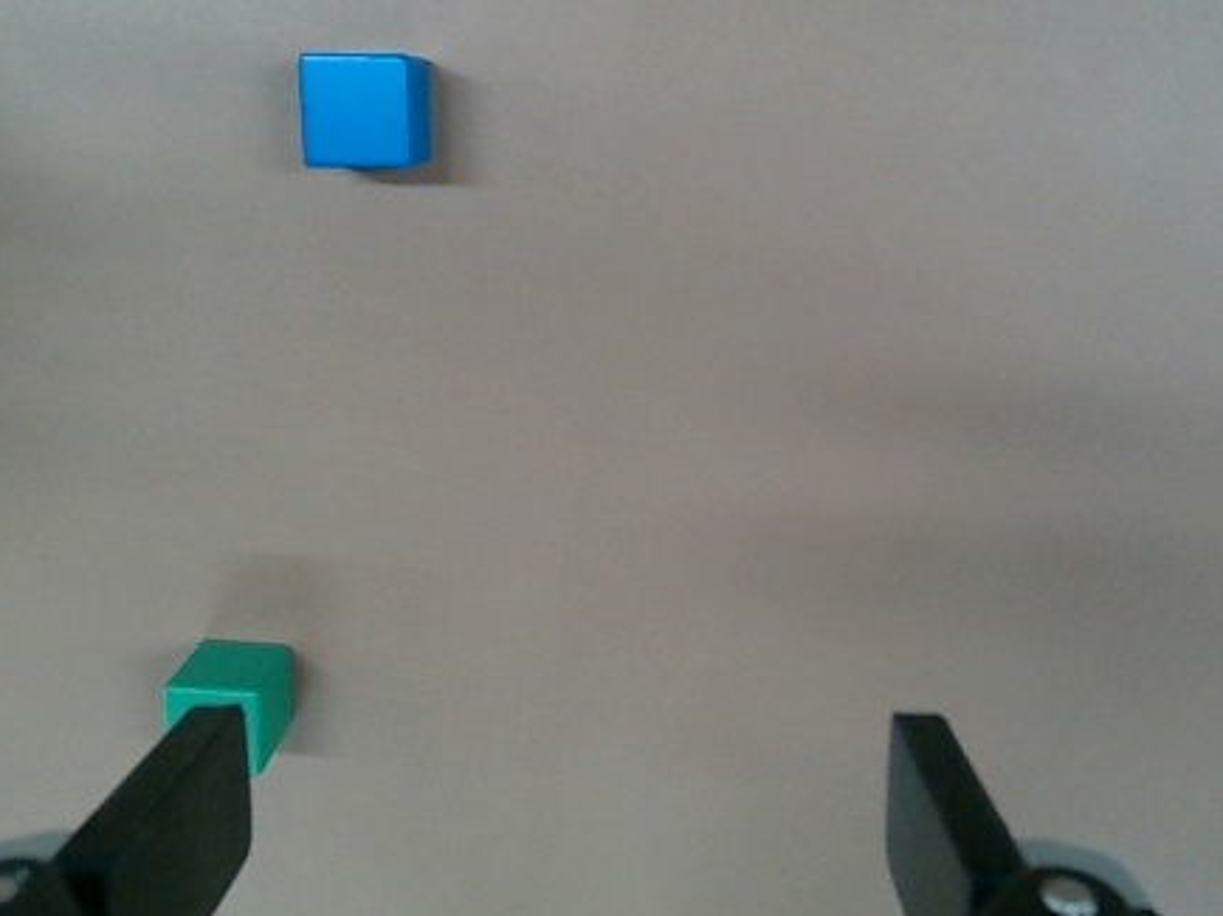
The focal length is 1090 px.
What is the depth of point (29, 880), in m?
0.108
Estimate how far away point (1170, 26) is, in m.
0.521
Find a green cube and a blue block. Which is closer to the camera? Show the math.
Green cube: pixel (224, 675), depth ≈ 56.3 cm
Blue block: pixel (367, 100), depth ≈ 48.1 cm
Depths: 48.1 < 56.3
Answer: blue block
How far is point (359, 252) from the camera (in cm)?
54.5
